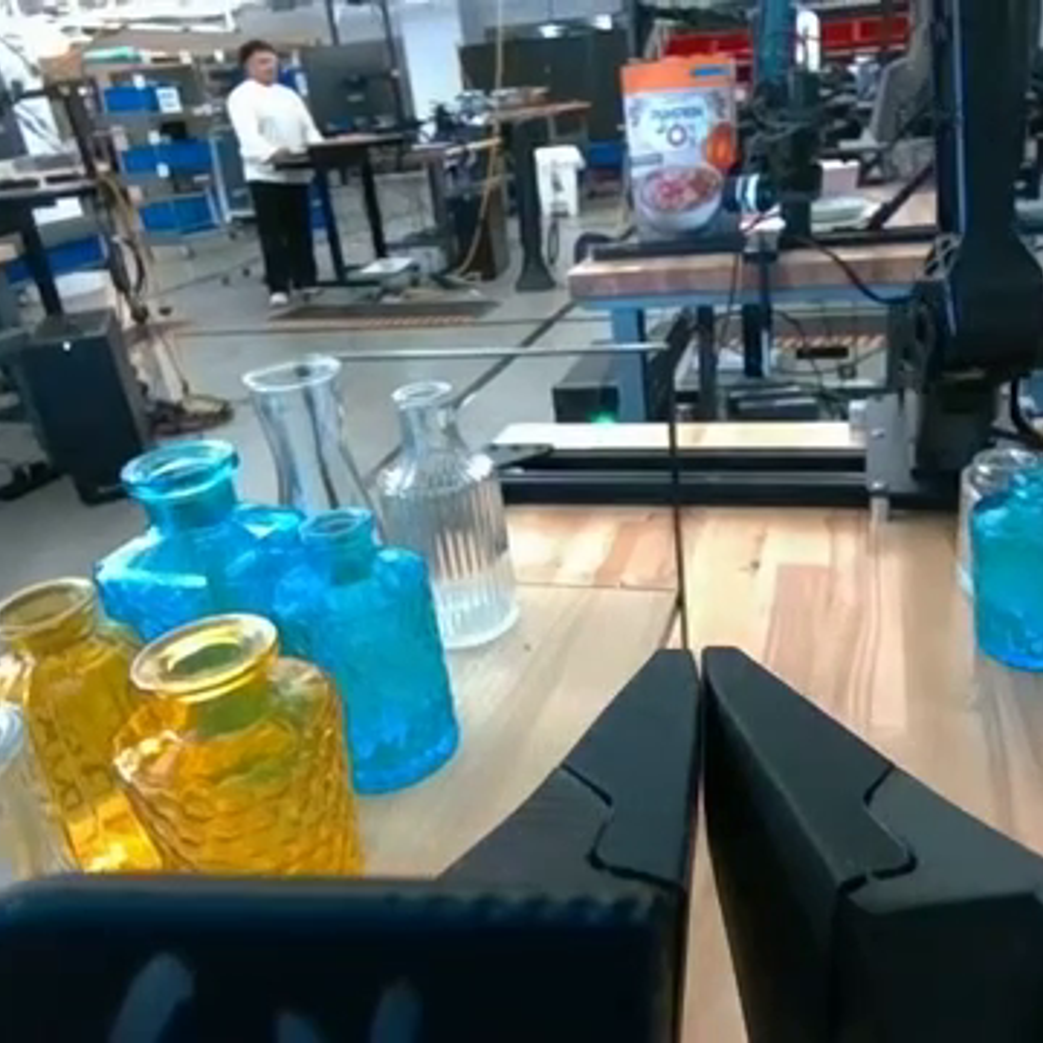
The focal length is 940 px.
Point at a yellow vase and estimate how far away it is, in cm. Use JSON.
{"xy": [230, 763], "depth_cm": 29.4}
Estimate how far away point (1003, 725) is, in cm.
45.1
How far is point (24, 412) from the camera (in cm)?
348.4
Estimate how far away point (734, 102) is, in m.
1.72
